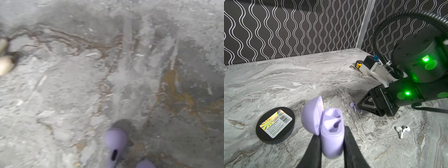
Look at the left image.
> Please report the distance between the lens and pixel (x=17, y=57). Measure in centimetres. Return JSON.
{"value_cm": 16.2}
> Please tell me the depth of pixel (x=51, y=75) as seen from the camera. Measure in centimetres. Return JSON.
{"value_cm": 15.0}
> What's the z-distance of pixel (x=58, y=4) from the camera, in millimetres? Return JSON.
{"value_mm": 162}
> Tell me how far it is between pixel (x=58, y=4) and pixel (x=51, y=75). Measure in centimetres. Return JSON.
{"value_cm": 6.0}
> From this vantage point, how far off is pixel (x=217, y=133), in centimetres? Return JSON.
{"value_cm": 11.0}
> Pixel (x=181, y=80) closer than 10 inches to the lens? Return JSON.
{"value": true}
